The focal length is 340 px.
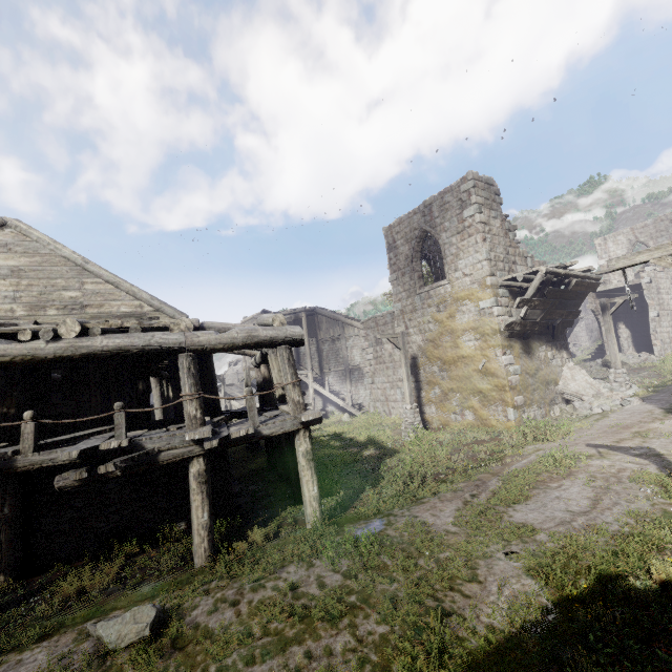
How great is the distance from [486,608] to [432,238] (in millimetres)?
20095

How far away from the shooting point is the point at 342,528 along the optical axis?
7.47 metres

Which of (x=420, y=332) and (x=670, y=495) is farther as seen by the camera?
(x=420, y=332)

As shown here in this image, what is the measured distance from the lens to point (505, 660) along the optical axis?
3.62 m

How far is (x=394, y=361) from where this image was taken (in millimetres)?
21297

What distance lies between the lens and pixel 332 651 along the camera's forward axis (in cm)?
416

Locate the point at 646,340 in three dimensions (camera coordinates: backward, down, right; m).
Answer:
(-28.59, 0.40, 26.40)

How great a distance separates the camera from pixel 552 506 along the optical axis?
275 inches

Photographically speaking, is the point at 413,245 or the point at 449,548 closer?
the point at 449,548

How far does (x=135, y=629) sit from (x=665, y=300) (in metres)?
35.3

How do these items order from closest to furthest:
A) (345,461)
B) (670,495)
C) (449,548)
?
(449,548), (670,495), (345,461)

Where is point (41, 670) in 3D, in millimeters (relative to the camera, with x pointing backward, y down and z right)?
(-4457, 4436, -3907)

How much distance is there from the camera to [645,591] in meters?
4.59

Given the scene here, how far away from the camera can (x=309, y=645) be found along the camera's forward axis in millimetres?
4320

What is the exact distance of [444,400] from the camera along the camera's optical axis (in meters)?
16.5

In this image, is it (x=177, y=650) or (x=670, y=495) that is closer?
(x=177, y=650)

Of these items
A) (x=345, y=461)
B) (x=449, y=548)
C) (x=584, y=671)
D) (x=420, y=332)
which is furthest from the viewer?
(x=420, y=332)

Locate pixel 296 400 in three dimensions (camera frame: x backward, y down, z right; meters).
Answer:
(-8.46, 1.63, -0.99)

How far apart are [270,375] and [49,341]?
7.01 m

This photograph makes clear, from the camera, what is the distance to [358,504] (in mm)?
9516

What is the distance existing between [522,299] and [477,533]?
9.78m

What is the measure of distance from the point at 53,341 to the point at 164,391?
39.0 feet

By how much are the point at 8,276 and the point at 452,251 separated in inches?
629
